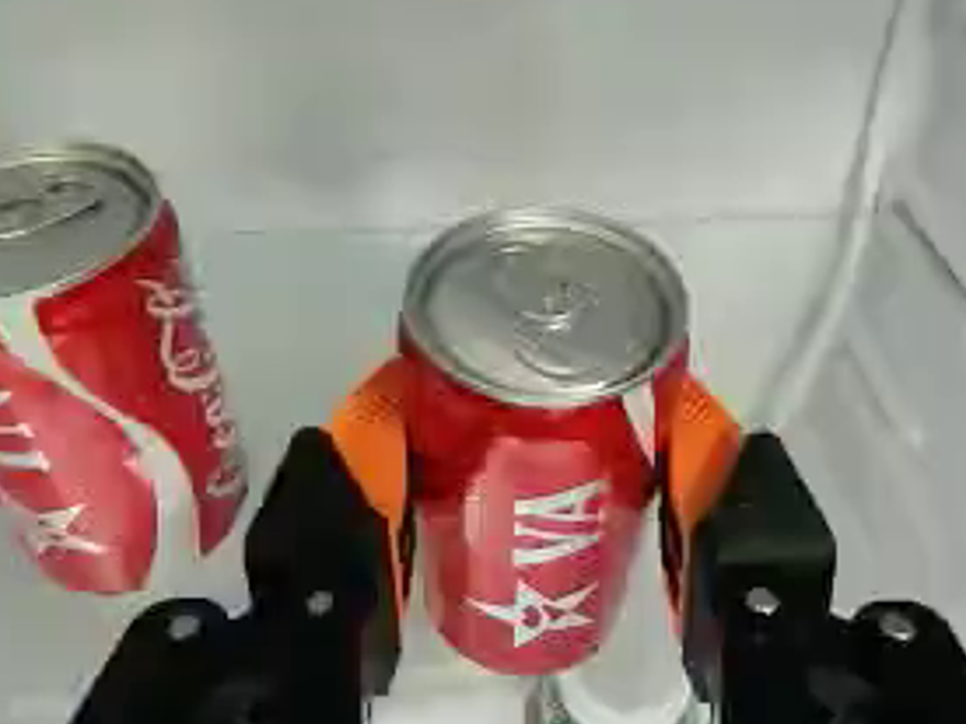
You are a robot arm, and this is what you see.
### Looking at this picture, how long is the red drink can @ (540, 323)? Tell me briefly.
Probably 0.112 metres.

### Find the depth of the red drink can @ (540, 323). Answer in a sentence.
The red drink can @ (540, 323) sits about 0.168 metres away.

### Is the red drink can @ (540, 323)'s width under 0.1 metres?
Yes

